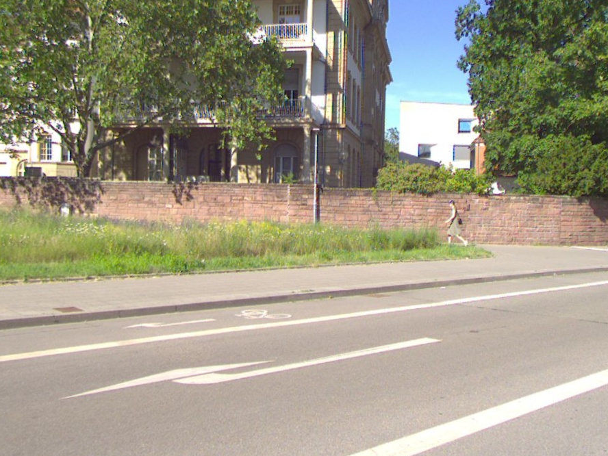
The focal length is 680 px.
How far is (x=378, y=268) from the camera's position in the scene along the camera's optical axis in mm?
16828

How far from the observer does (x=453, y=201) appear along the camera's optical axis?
27.9 metres

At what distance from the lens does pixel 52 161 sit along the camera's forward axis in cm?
6644

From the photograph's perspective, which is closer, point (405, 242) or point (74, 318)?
point (74, 318)

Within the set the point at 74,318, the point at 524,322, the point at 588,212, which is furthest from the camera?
the point at 588,212

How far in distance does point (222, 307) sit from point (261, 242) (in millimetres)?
7216

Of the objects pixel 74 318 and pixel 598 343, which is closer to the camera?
pixel 598 343

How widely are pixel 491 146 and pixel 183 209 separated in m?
38.9

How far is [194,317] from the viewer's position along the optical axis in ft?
32.2

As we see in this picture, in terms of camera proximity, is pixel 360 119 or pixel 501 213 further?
pixel 360 119

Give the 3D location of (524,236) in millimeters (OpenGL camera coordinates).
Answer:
(10010, -379, -32044)

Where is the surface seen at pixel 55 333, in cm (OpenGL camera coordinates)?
(-309, -126, -823)

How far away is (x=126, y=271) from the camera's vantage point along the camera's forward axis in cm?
1320

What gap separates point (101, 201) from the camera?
3151 cm

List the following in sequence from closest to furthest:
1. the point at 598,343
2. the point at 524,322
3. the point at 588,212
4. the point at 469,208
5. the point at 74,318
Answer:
the point at 598,343, the point at 74,318, the point at 524,322, the point at 469,208, the point at 588,212

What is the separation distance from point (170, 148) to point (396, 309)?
108 feet

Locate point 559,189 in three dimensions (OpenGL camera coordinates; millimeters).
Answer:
(12267, 1814, -33987)

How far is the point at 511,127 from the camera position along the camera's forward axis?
56904mm

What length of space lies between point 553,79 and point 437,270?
21331 mm

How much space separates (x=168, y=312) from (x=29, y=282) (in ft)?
10.3

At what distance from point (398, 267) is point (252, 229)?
4.01 metres

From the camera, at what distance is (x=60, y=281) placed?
11.8 m

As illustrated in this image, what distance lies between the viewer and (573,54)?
33312mm
